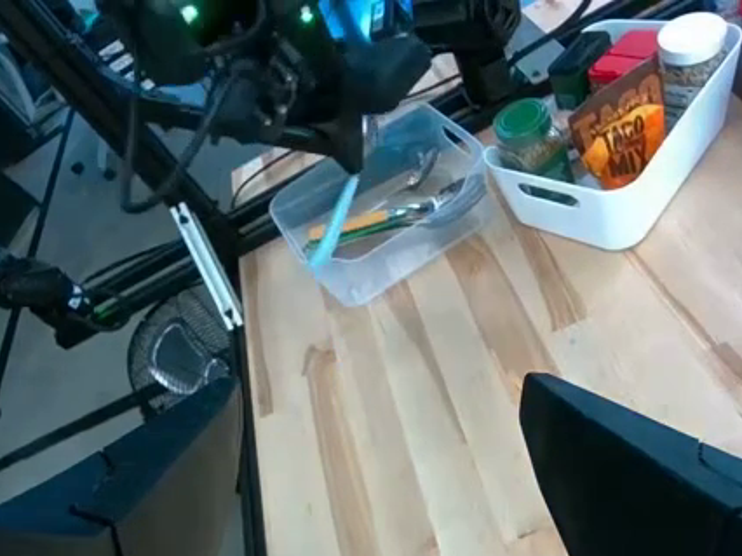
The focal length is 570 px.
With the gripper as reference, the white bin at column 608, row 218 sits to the right.
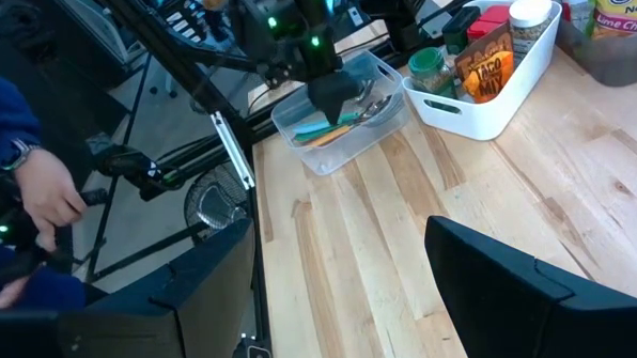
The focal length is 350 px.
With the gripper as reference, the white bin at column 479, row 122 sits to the right.
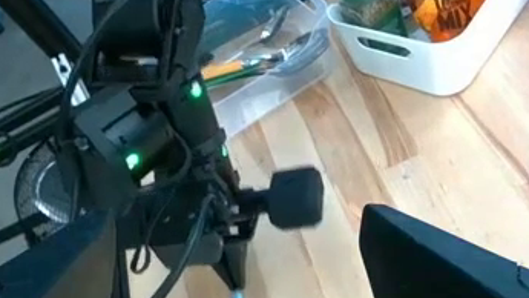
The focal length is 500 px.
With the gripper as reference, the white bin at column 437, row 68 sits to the right.
